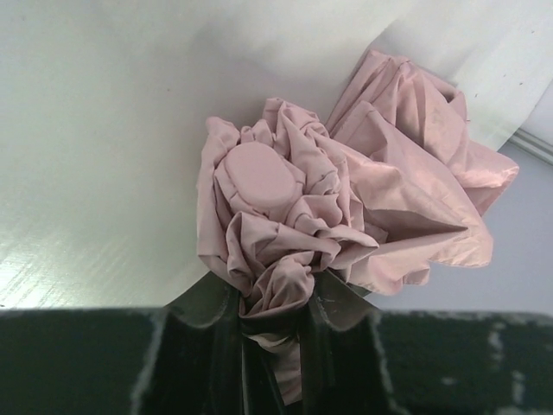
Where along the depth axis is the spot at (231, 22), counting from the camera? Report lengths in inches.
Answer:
3.7
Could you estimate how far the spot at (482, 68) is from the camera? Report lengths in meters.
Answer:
0.275
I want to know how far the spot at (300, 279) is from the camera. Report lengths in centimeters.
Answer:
9.3
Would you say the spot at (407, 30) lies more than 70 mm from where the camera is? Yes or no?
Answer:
yes
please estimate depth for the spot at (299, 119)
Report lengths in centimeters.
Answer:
12.5
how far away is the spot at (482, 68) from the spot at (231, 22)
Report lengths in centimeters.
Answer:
26.3
